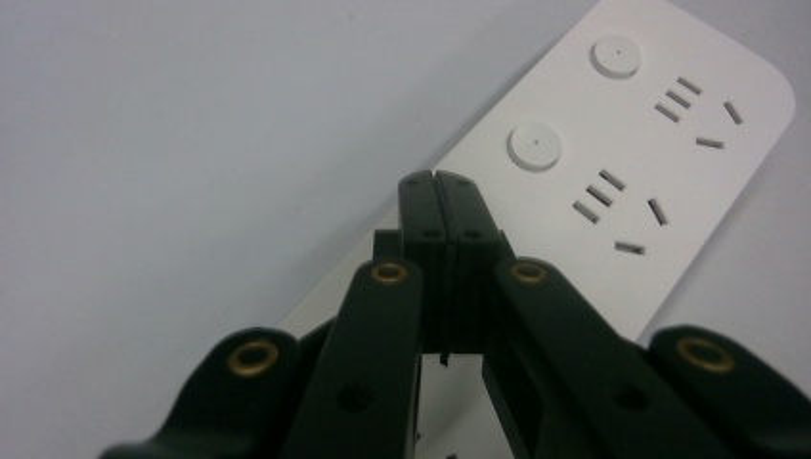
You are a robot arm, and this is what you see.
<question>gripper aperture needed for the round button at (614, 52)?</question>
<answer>1.5 centimeters.</answer>
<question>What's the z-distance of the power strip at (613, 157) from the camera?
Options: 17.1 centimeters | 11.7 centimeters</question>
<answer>11.7 centimeters</answer>
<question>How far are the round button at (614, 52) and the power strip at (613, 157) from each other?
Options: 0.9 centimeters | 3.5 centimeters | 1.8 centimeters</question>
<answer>3.5 centimeters</answer>
